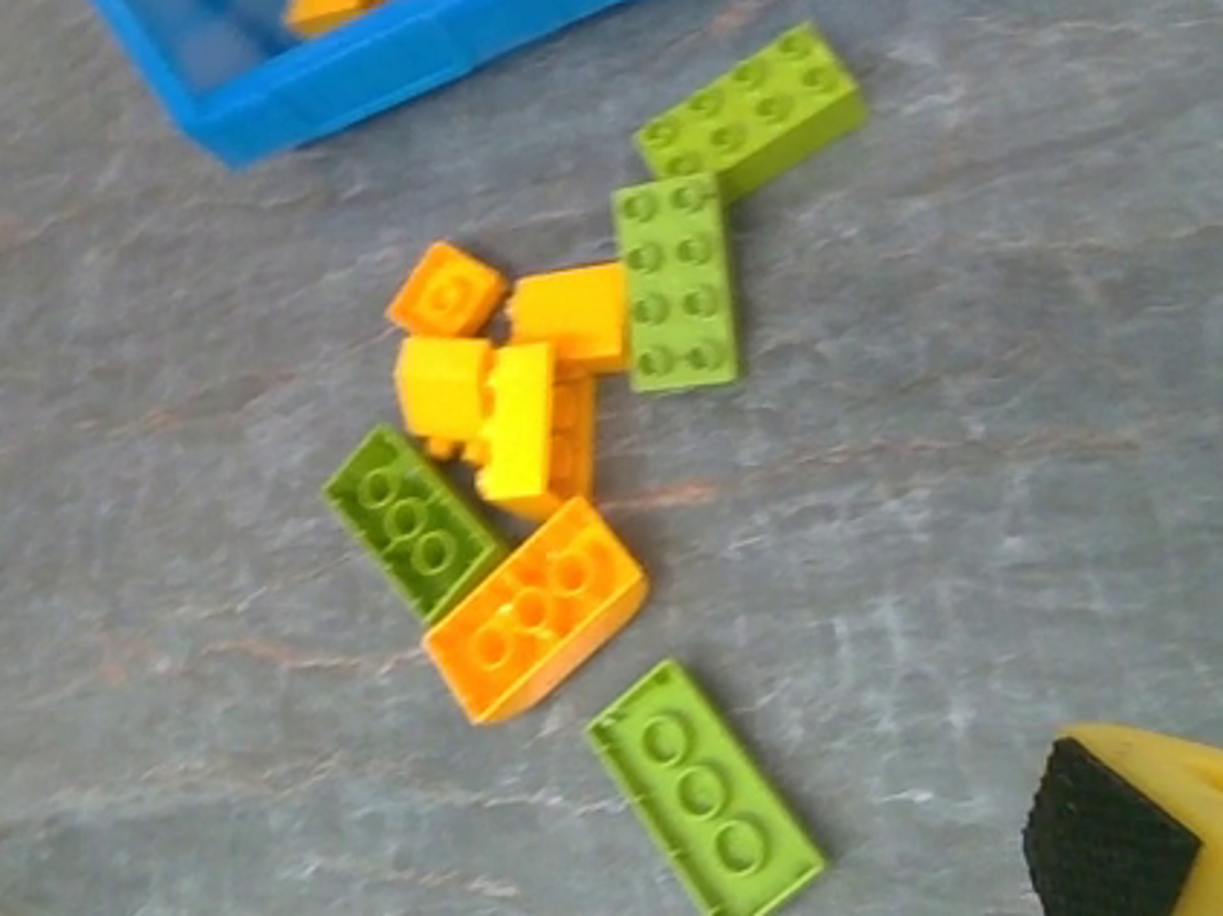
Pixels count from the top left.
To grasp the small green lego @ (669, 223), what opening width is needed, in centimetres? No need to be exact. Tell me briefly.
That'd be about 3 centimeters.
Not the length, the width: how wide is the larger lime lego @ (790, 99), in centimetres? No need to be exact. Tell me briefly.
Roughly 4 centimeters.
To pick up the green brick @ (689, 778), how wide is it across, in centimetres? No need to be exact. Tell me briefly.
Around 3 centimeters across.
How much distance lies between the green brick @ (689, 778) and the small green lego @ (669, 223), point to point, in centimetres? No need to be exact. Tell me briefly.
Close to 16 centimeters.
What is the true length of the green brick @ (689, 778), not its size in pixels, in centimetres? No need to be exact. Tell me briefly.
I'd put the green brick @ (689, 778) at 6 centimeters.
how long the small green lego @ (669, 223) in real life
Measure in centimetres. No need to be exact. Tell me briefly.
Looks like 6 centimeters.
So how long's the larger lime lego @ (790, 99), in centimetres? No need to be exact. Tell me briefly.
I make the larger lime lego @ (790, 99) about 6 centimeters.
Which is nearer in depth, the green brick @ (689, 778) or the small green lego @ (669, 223)? Tell me briefly.
I'd say the green brick.
